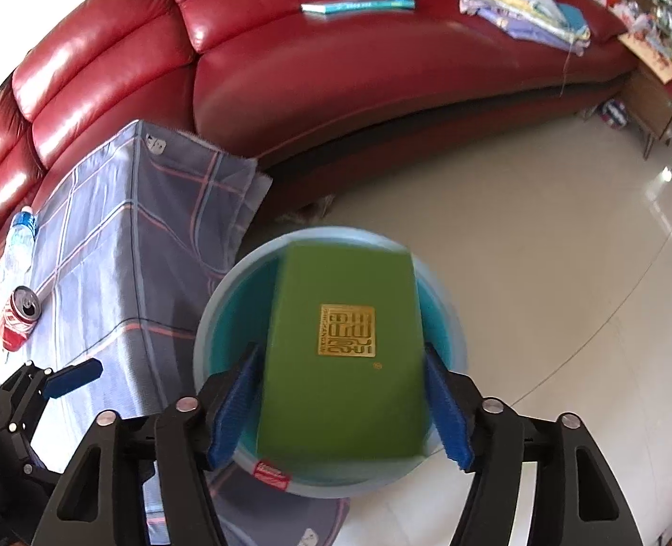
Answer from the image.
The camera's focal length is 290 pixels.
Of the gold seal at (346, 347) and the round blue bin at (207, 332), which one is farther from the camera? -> the round blue bin
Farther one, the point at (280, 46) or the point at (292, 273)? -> the point at (280, 46)
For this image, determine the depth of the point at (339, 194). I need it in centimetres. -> 78.9cm
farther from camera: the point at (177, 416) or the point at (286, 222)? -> the point at (286, 222)
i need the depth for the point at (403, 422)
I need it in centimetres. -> 9.3cm
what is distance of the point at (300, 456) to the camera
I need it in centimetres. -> 8.4cm
